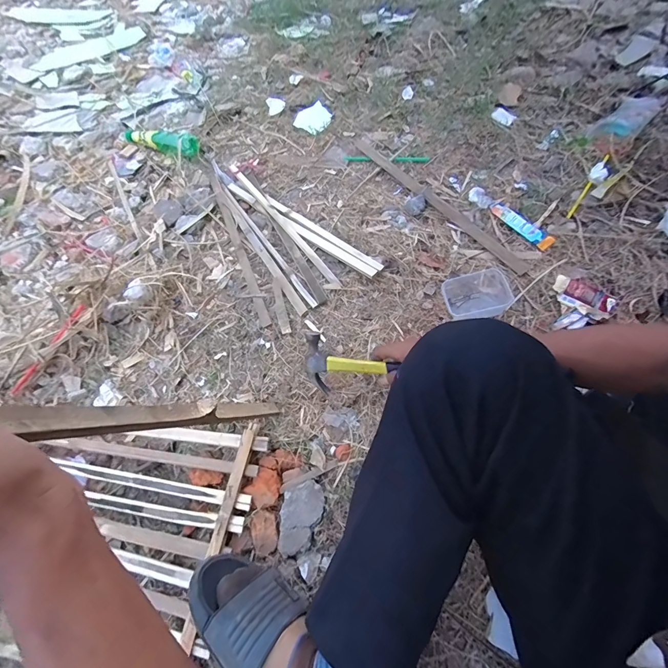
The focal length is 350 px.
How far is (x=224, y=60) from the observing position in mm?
1171

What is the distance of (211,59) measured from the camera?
1.18m

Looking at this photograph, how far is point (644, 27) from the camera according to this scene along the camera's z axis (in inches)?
37.38

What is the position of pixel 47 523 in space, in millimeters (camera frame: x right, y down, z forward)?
(-128, 85, 157)

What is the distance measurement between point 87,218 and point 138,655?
3.238 feet

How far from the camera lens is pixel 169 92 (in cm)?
111.0

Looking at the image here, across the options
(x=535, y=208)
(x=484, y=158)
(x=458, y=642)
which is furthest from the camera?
(x=484, y=158)

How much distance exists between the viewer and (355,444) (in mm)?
555

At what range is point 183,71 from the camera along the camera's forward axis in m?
1.12

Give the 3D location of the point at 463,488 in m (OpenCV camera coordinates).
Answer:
(0.112, 0.135, 0.305)

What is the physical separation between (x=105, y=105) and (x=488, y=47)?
1.17 meters

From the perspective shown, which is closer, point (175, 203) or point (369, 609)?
point (369, 609)

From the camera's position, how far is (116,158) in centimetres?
97.7

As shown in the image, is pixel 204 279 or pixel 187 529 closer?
pixel 187 529

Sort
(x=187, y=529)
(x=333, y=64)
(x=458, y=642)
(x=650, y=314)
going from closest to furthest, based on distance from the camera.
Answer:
(x=458, y=642)
(x=187, y=529)
(x=650, y=314)
(x=333, y=64)

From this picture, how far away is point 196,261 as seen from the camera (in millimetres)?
784

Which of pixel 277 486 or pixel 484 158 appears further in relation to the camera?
pixel 484 158

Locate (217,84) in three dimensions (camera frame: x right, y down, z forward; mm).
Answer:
(-365, -784, 1103)

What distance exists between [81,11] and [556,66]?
1.79 m

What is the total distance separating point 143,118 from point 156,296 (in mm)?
701

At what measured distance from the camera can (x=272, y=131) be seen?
0.97 meters

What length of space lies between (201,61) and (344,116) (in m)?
0.61

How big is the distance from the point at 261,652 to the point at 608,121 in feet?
3.65
